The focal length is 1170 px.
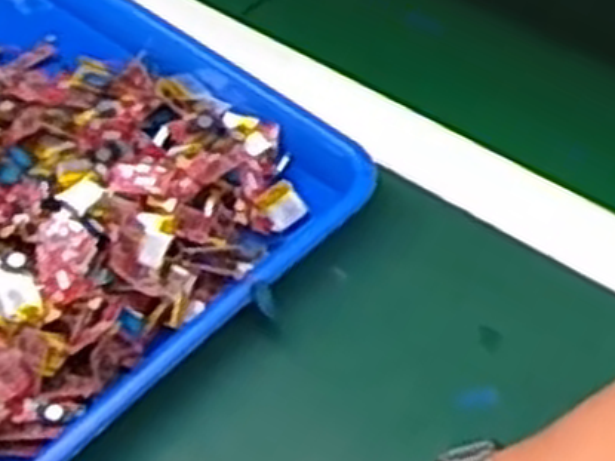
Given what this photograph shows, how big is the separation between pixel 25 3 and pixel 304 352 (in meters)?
0.327

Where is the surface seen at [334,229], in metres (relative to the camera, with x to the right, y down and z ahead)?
(0.014, -0.001, 0.573)

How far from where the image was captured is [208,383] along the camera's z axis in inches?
21.17

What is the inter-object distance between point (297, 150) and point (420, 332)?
0.130 m

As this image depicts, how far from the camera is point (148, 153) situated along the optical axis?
577 mm

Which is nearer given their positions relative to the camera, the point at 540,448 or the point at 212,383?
the point at 540,448

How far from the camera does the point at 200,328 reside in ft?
1.773

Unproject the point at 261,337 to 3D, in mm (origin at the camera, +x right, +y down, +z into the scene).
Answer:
(-20, 48, 546)

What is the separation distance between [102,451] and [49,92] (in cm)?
21.3

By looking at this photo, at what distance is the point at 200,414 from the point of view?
0.535 meters

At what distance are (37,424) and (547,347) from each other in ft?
0.752

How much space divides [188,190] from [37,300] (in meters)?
0.088

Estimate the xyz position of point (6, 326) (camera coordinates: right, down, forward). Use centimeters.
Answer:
(-13.1, 4.2, 54.4)

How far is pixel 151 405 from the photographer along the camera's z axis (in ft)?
1.743

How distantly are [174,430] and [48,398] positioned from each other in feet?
0.189

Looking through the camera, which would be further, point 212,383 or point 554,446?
point 212,383

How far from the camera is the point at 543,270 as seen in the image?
0.550 metres

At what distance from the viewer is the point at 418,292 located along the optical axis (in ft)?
1.824

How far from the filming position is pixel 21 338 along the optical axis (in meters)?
0.542

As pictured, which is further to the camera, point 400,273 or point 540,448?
point 400,273

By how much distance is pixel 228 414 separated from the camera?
0.536 meters
